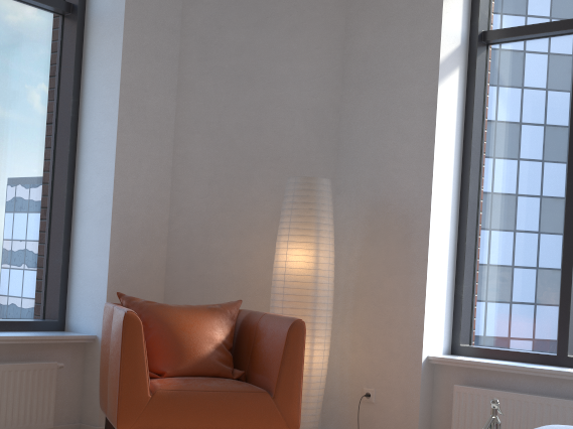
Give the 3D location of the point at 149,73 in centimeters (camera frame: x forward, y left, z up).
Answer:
(517, 79, 81)

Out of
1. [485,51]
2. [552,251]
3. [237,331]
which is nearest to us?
[237,331]

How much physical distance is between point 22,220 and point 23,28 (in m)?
1.08

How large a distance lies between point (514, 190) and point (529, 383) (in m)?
1.14

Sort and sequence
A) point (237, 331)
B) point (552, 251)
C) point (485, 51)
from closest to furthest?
point (237, 331) < point (552, 251) < point (485, 51)

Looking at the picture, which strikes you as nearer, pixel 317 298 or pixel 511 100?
pixel 317 298

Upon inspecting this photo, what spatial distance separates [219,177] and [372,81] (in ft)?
3.50

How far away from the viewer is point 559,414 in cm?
453

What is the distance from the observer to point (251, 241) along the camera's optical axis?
17.5ft

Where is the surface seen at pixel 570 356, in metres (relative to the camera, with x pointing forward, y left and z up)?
(4.83, -1.51, -0.76)

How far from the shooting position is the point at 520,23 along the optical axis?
17.5 ft

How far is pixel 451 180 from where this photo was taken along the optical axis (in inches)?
206

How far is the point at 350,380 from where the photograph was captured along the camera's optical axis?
17.2 feet

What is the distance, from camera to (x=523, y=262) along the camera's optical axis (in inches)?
204

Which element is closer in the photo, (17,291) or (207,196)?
(17,291)

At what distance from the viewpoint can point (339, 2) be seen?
552cm

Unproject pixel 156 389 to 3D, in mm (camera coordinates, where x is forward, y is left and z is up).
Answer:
(3921, 579, -779)

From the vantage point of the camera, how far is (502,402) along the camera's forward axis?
4.72 m

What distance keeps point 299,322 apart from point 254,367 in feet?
1.26

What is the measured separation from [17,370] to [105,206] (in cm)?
104

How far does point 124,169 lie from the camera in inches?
197

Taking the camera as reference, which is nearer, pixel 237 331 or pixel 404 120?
pixel 237 331

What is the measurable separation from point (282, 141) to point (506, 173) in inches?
52.0
